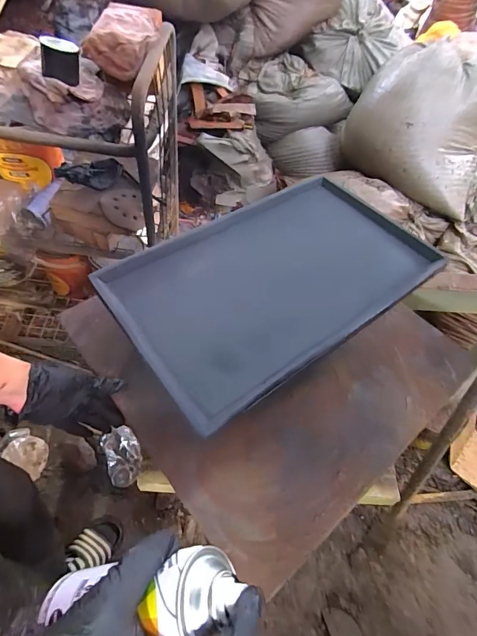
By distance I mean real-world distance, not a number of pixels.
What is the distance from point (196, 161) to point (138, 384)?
1677mm

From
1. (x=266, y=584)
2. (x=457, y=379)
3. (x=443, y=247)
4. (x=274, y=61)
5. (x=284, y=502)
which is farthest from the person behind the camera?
(x=274, y=61)

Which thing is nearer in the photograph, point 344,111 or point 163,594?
point 163,594

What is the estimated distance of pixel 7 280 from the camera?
117.0 cm

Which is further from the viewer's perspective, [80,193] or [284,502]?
[80,193]

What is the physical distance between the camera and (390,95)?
66.89 inches

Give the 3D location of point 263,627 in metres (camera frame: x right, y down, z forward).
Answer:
(0.075, 0.908, 1.058)

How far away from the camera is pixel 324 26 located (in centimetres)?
217.5

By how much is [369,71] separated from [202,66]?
1.035m

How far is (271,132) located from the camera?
2119mm

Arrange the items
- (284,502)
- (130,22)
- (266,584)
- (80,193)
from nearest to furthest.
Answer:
1. (266,584)
2. (284,502)
3. (130,22)
4. (80,193)

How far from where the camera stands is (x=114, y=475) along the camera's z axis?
120.3 centimetres

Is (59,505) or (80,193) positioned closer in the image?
(80,193)

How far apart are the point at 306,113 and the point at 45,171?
167.2cm

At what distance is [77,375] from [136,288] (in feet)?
0.532

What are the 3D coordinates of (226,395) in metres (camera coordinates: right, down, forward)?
(-0.011, 0.075, 0.349)

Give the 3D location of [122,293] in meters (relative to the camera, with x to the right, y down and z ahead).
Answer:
(-0.136, -0.029, 0.424)

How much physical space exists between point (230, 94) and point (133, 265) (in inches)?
77.63

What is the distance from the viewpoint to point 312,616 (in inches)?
41.82

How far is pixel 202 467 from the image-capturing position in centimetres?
48.2

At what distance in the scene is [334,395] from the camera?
1.840ft

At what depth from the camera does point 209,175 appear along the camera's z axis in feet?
6.607

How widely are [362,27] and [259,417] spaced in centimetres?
267.3
